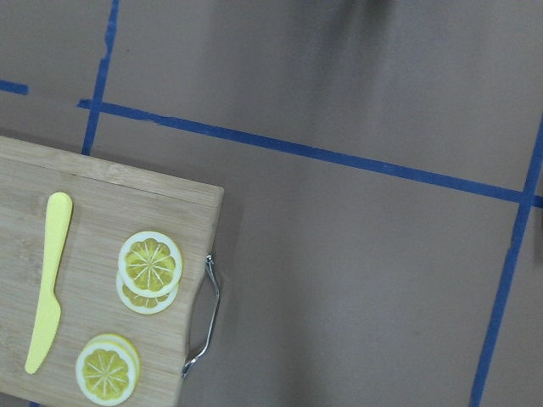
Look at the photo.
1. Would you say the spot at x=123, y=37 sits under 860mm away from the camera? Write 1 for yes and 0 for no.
1
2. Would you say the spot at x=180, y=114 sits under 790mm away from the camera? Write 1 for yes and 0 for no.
1
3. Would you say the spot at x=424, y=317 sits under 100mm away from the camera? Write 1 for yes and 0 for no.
0
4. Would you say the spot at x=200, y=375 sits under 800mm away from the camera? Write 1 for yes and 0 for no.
1
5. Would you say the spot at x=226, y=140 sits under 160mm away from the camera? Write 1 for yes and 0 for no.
0
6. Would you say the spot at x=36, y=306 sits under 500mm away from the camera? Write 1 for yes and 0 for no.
1
